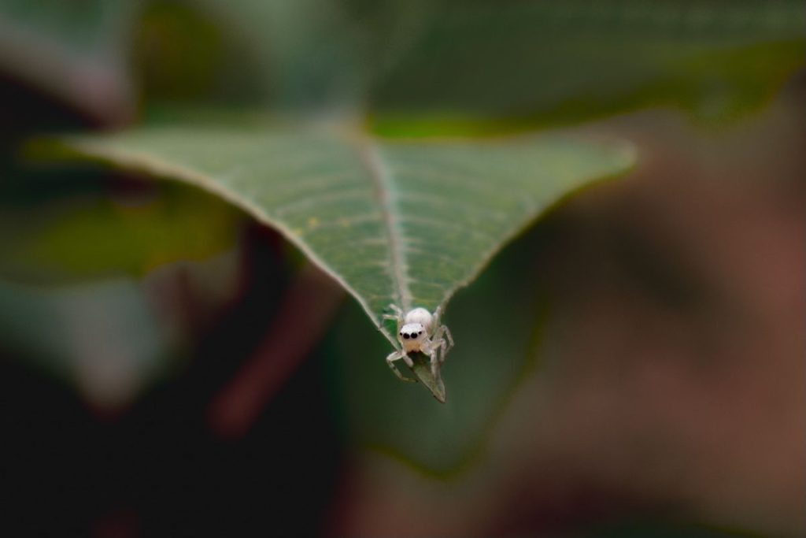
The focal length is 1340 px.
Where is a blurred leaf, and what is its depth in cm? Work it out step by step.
Location: (375, 196)
Edges: (65, 147), (622, 172)
Apparent size = sqrt((622 - 65)^2 + (172 - 147)^2) = 558 px
True size: about 5.4 cm
Distance = focal length * true size / apparent size = 1340 * 5.4 / 558 = 13.0 cm
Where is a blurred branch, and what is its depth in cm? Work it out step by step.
Location: (277, 352)
Edges: (219, 435), (329, 276)
Apparent size = sqrt((329 - 219)^2 + (435 - 276)^2) = 193 px
True size: about 2.6 cm
Distance = focal length * true size / apparent size = 1340 * 2.6 / 193 = 18.1 cm
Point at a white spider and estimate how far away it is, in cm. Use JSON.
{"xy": [419, 338], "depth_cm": 13.5}
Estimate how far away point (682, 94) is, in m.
0.199
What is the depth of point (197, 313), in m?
0.181
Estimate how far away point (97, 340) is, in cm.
21.7
